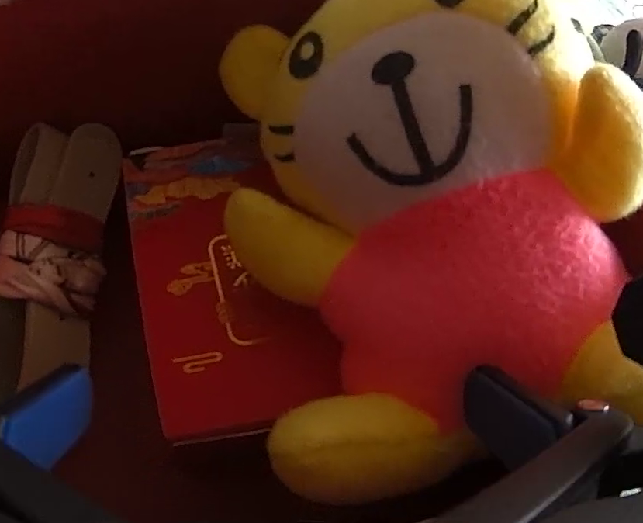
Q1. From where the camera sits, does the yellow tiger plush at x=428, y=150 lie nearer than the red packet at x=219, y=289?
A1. yes

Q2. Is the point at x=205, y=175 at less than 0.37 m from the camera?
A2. yes

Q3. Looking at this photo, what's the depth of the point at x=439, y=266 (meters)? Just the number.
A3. 0.156

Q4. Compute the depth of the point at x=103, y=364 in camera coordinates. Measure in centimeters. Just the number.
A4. 21.9

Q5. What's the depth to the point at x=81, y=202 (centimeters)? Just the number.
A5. 22.5

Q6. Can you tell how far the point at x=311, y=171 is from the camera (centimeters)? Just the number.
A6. 17.6

